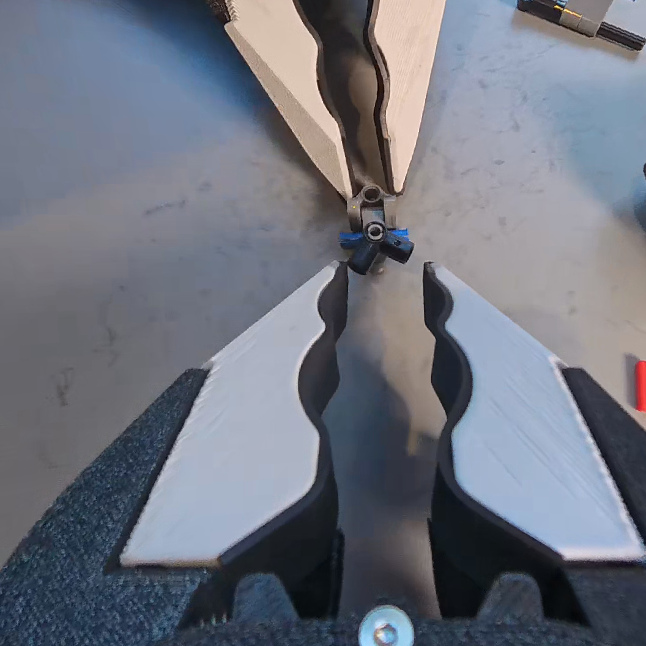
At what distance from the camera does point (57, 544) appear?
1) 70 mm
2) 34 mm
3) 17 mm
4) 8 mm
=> 1
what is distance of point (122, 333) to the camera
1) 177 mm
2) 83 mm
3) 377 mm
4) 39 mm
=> 1
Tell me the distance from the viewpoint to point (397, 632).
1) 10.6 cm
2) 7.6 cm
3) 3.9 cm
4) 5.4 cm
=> 4
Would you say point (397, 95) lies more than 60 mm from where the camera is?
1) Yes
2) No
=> 1
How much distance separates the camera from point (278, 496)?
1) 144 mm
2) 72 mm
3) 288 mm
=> 2
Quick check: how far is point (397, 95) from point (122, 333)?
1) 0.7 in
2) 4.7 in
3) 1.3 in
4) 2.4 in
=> 2
